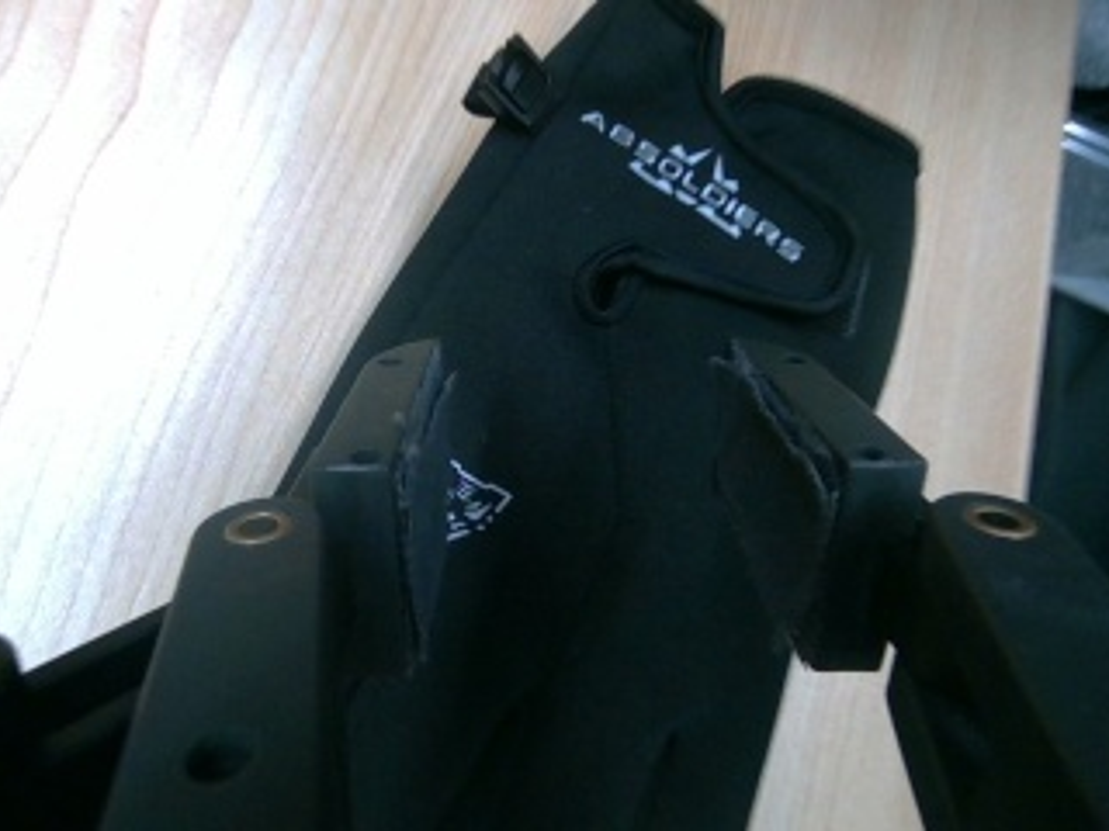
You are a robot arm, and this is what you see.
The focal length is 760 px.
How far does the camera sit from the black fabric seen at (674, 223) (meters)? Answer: I'd say 0.154m.
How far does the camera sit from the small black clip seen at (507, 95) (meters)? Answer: I'd say 0.147m.
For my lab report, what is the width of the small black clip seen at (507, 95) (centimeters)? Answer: Around 1.5cm, I'd say.
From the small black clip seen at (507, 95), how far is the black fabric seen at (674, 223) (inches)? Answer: Around 1.6in, point to point.
